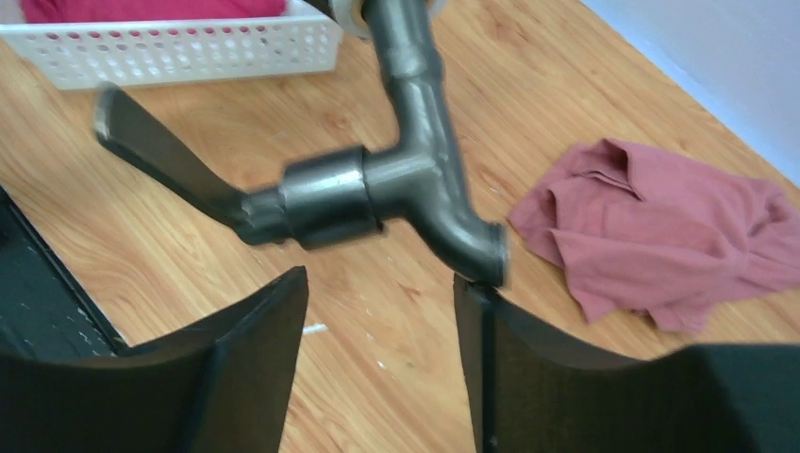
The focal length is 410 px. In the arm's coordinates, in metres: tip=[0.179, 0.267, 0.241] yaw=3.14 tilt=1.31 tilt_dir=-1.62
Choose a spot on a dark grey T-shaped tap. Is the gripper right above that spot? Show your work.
Dark grey T-shaped tap: at (354, 188)
Going straight down, the gripper lands at: (380, 277)
Gap right in the picture: about -0.014 m
Gap up in the picture: about 0.010 m
Picture right, in the arm's axes = (cos(yaw), sin(yaw)) = (cos(3.14), sin(3.14)) = (-1.000, 0.002)
Picture up, in the arm's axes = (-sin(yaw), cos(yaw)) = (-0.002, -1.000)
Move = gap right * picture right + gap up * picture up = -0.014 * (-1.000, 0.002) + 0.010 * (-0.002, -1.000) = (0.014, -0.010) m
Target = tip + move = (0.179, 0.267) + (0.014, -0.010) = (0.193, 0.257) m
Length of the move = sqrt(0.014^2 + (-0.010)^2) = 0.017 m
Lined up (within 0.02 m)? 0.017 < 0.02, so yes
